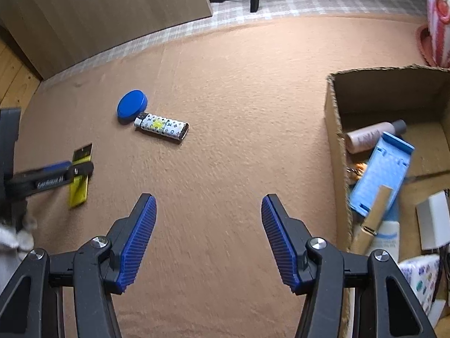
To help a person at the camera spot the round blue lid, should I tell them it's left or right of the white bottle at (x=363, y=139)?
Left

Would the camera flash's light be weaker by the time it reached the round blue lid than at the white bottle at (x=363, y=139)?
Yes

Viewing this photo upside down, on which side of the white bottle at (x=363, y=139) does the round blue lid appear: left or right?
Right

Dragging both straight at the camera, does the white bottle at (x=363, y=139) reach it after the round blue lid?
No

